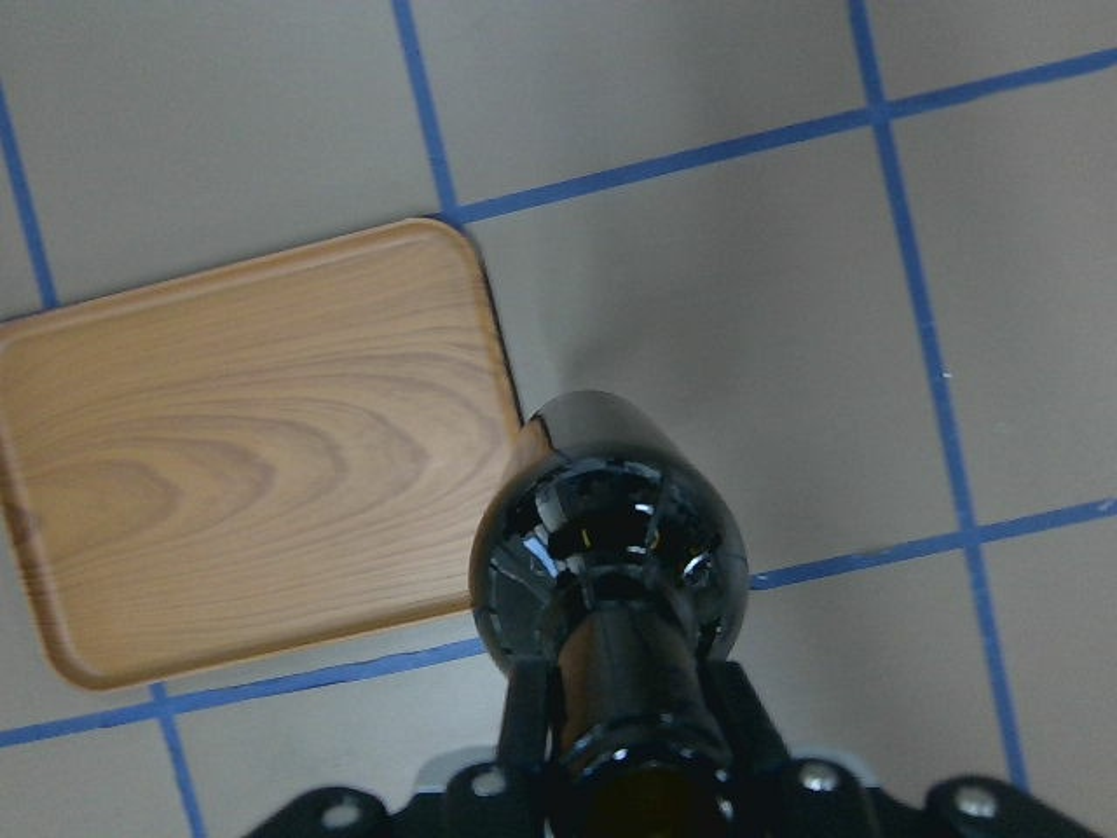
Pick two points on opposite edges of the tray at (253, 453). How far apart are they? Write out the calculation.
True size: about 22.2 cm
Opposite edges: (213, 271), (306, 643)
Apparent size = sqrt((306 - 213)^2 + (643 - 271)^2) = 383 px
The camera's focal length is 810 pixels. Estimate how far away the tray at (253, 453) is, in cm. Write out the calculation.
Distance from the camera = focal length * true size / apparent size = 810 * 22.2 / 383 = 47.0 cm
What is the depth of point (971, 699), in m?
0.464
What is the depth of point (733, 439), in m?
0.458
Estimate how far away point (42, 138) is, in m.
0.463
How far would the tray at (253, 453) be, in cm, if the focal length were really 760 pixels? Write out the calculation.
Distance from the camera = focal length * true size / apparent size = 760 * 22.2 / 383 = 44.1 cm
